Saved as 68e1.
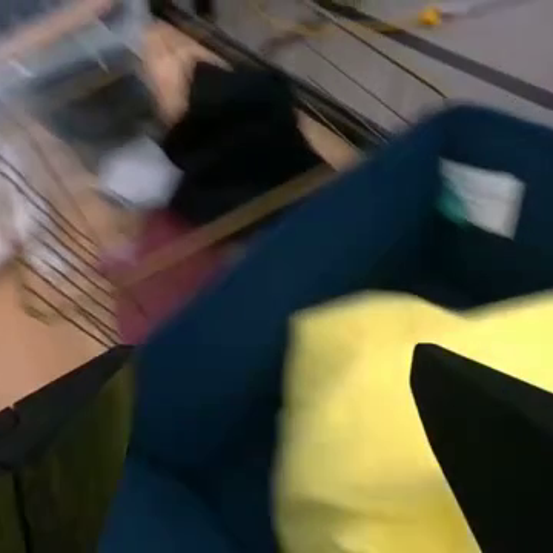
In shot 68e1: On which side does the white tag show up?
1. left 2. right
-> 2
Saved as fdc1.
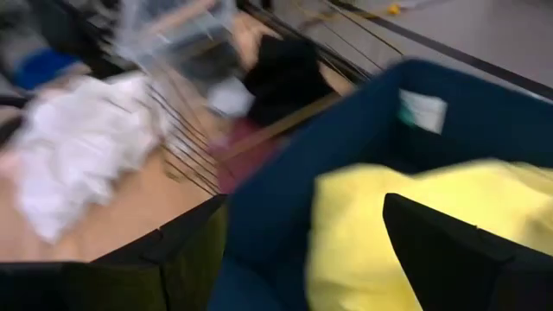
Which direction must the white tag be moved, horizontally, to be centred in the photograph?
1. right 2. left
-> 2
